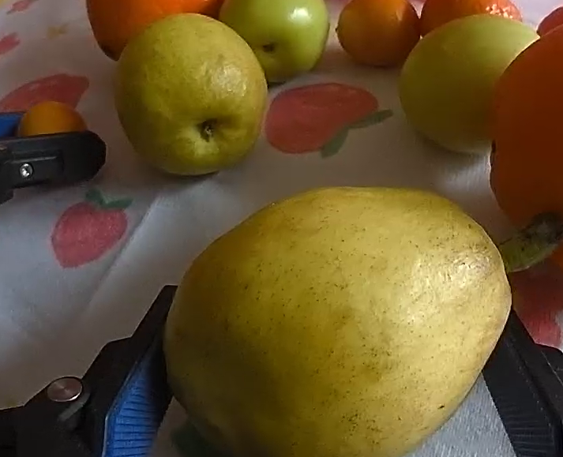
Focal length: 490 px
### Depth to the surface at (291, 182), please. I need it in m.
0.173

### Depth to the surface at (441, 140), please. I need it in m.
0.154

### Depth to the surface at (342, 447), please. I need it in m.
0.075

